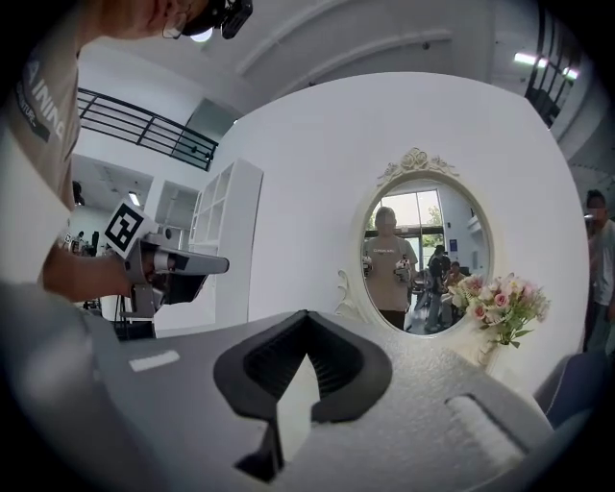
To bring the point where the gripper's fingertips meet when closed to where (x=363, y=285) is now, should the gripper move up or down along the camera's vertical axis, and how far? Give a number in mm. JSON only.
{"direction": "down", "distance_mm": 99}

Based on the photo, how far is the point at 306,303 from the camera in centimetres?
65.1

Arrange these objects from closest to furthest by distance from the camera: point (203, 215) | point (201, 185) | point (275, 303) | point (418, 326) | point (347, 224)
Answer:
point (418, 326)
point (347, 224)
point (275, 303)
point (203, 215)
point (201, 185)

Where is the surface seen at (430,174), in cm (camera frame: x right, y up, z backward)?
(42.0, 23.5, -37.9)

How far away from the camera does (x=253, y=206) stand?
0.992 metres

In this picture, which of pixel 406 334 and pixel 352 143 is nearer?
pixel 406 334

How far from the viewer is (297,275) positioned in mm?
703

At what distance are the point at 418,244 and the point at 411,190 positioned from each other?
0.196 m

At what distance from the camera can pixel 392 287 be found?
450mm

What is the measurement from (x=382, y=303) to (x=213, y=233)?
1142mm

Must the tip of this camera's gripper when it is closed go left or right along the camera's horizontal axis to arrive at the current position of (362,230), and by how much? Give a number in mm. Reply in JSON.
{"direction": "right", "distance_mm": 208}

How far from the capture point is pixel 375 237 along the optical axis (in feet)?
1.649

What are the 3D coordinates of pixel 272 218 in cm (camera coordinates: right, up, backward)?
(-22.2, 15.3, -88.3)

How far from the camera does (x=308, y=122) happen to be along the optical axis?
0.830 metres

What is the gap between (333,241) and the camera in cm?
60.8

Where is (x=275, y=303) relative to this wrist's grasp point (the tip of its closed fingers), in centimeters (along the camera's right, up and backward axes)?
(-17.7, -28.6, -66.5)

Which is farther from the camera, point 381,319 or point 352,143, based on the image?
point 352,143

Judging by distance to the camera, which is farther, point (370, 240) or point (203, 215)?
point (203, 215)

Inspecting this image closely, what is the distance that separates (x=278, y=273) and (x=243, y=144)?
1.647 m

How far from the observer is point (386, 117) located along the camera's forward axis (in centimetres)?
51.2

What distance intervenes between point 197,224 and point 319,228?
1.236 metres

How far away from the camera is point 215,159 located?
2231 millimetres

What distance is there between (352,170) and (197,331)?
117.5 centimetres

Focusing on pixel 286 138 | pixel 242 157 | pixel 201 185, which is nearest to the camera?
pixel 286 138

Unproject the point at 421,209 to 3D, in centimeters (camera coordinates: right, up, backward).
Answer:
(39.6, 11.6, -42.5)

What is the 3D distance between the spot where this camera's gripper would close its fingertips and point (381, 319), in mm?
463

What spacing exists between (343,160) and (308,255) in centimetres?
48.1
